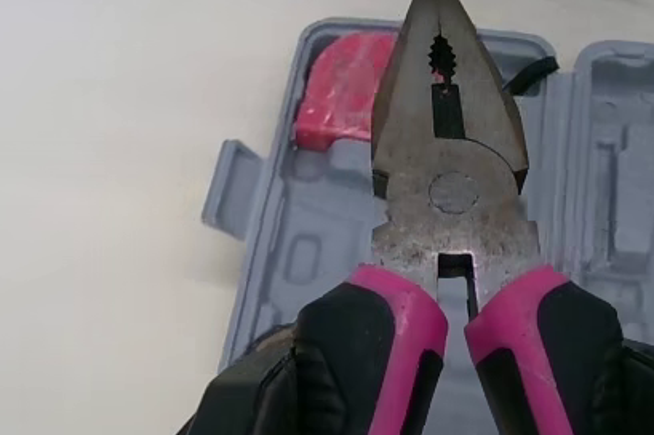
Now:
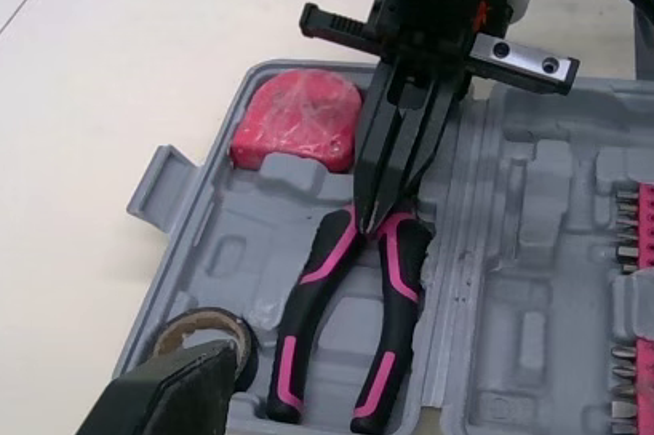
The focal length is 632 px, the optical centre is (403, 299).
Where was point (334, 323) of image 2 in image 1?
hidden
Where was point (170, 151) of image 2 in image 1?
[236, 146]
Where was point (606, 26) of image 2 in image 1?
out of view
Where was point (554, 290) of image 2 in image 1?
[644, 293]
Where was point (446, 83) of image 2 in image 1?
moved
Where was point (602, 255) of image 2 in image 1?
out of view
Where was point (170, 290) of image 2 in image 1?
[254, 305]
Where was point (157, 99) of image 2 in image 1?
[194, 58]
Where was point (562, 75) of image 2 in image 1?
moved
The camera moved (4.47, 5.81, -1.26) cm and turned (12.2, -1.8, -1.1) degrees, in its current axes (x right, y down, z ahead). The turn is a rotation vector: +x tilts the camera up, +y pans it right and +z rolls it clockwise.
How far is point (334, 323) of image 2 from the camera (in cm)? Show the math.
In image 1: hidden, so can't triangulate
Depth ≈ 25.9 cm
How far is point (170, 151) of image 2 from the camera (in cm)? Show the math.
In image 1: (236, 146)
Lens distortion: small
Corrected for the turn = (236, 146) rotated by (-12.2, 1.8, 1.1) degrees = (263, 281)
Shift in y = 281 − 151 = 130 px
Pixels from centre = 281 − 299 = -18 px
Depth = (focal length × move down − pixels from centre × move ahead) ÷ shift = (632 × 5.81 − (-18) × (-1.26)) ÷ 130 = (3671.92 − 22.68) ÷ 130 = 3649.24 ÷ 130 = 28.1 cm
